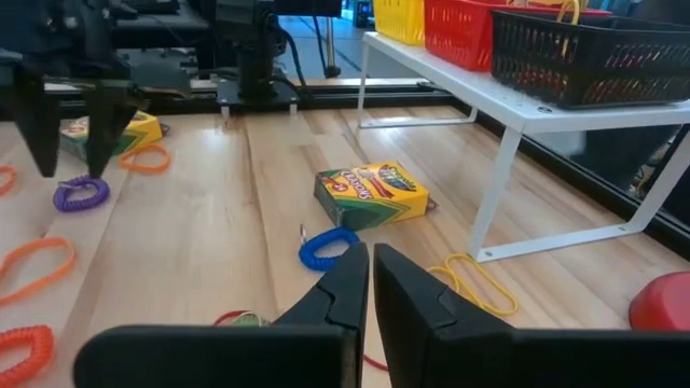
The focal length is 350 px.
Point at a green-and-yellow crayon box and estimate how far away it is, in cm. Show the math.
Location: (370, 195)
Edges: (322, 203), (424, 187)
Size in the image = √((424 − 322)² + (203 − 187)²) = 103 px
Actual size ≈ 10.6 cm
Distance from the camera = focal length × actual size / size in the image = 350 × 10.6 / 103 = 36.0 cm
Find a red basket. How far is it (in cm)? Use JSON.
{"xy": [458, 22], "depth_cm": 32.8}
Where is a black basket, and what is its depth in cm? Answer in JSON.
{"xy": [609, 60], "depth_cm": 22.0}
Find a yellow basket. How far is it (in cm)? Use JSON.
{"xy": [401, 28], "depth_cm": 42.2}
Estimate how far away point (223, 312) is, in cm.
24.9
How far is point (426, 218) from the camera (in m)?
0.362
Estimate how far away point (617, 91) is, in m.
0.238
